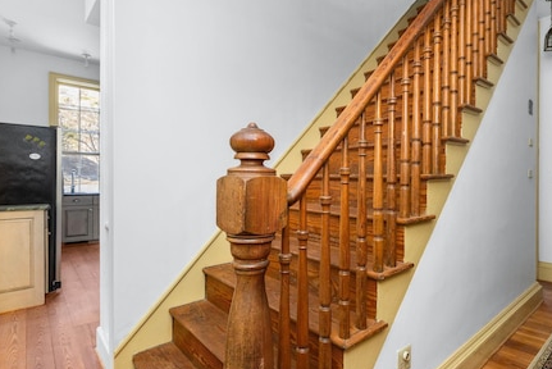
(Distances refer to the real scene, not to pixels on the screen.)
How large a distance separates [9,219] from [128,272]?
1.81 metres

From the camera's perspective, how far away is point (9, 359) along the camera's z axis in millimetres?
2142

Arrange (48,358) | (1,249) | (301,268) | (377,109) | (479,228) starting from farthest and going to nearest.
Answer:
(1,249) > (48,358) > (479,228) > (377,109) > (301,268)

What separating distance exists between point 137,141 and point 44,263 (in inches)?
77.8

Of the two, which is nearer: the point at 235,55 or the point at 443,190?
the point at 443,190

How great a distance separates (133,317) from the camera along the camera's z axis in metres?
1.84

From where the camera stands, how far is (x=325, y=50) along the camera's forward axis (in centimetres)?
265

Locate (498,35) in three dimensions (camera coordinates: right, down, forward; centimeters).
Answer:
(141, -94, 199)

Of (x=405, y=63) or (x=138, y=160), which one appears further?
(x=138, y=160)

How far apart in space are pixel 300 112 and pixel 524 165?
67.4 inches

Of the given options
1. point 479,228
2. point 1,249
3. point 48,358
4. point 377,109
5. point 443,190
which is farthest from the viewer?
point 1,249

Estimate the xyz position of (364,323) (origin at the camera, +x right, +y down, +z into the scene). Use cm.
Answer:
(32, 49, 117)

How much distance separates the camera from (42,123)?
5.68 meters

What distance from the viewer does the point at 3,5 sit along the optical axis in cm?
430

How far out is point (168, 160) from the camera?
1.95 meters

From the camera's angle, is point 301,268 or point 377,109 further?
point 377,109

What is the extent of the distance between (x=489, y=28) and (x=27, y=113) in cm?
621

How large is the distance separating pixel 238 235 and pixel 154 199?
1204mm

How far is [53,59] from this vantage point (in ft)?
19.1

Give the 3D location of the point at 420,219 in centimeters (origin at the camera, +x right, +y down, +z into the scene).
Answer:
(60, 14, 133)

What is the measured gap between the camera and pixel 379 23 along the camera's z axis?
10.1ft

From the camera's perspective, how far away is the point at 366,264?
49.9 inches

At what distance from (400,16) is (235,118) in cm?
224
